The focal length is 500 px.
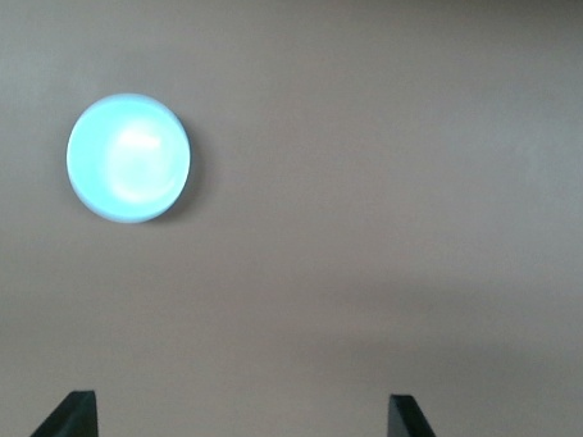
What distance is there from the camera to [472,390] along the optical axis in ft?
1.87

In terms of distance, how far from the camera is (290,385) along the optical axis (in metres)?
0.56

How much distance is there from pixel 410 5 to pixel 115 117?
0.33 meters

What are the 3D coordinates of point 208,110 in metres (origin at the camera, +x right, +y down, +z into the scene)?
(-0.089, -0.114, 0.526)

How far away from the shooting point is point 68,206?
528mm

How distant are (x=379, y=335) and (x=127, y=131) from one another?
1.164ft

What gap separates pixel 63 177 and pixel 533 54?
52.3 cm

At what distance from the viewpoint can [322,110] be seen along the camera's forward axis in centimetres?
53.3

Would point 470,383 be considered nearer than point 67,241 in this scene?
No

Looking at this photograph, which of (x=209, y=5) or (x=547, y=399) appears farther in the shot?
(x=547, y=399)

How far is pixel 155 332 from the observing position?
54.7 cm

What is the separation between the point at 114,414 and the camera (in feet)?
1.81

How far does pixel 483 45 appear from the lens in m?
0.54

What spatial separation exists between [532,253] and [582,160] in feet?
0.38

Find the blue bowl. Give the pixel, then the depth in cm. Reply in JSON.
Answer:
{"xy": [128, 156], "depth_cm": 52.1}

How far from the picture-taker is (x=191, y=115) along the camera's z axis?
0.53m

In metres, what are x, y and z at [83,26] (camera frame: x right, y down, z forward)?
(-0.216, -0.200, 0.510)

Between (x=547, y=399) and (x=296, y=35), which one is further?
(x=547, y=399)
